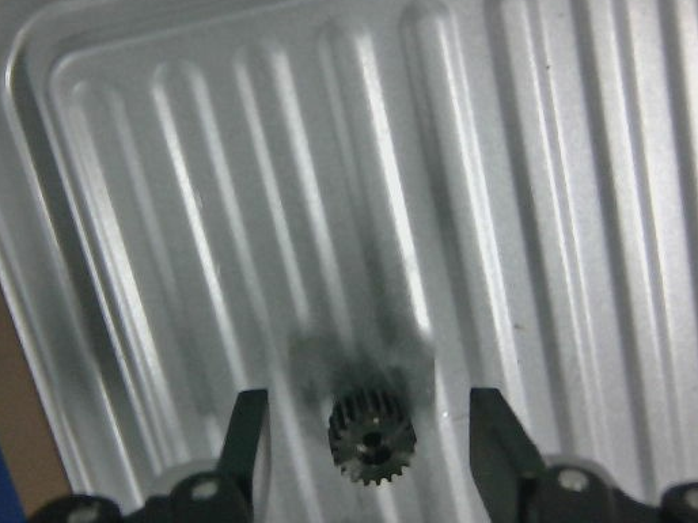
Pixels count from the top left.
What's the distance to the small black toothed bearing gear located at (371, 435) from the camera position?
Roughly 0.159 m.
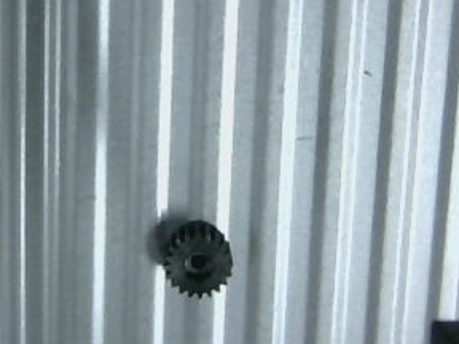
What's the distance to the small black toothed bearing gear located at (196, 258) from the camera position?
Roughly 0.237 m.
